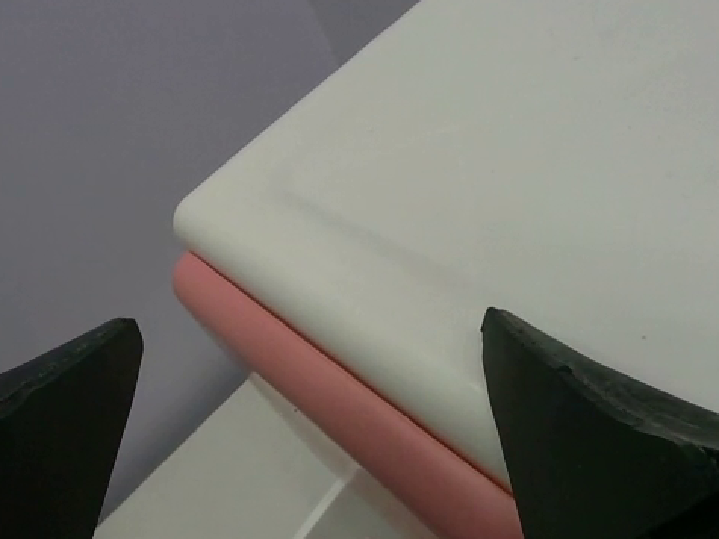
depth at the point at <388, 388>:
17 centimeters.
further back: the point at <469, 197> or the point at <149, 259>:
The point at <149, 259>.
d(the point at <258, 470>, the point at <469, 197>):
59 centimeters.
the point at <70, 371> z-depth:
11 centimeters.
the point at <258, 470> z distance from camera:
71 centimeters.
